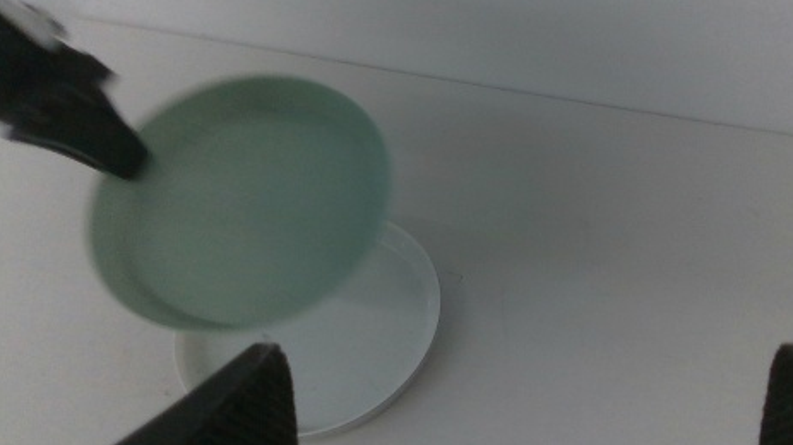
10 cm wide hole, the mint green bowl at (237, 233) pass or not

no

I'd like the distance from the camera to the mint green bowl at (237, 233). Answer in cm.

47.8

